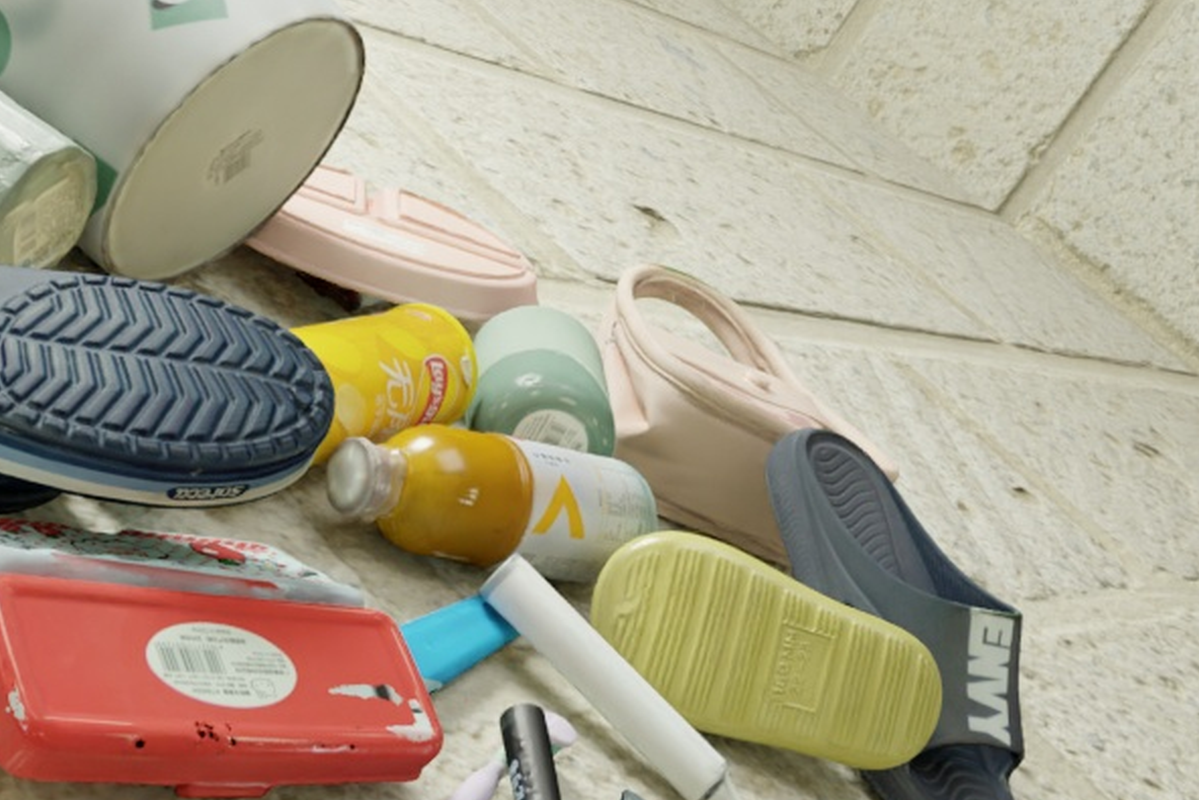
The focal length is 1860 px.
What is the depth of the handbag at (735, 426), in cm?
120.7
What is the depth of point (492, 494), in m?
0.90
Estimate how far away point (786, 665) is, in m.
0.91
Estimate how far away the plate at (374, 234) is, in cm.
115.1
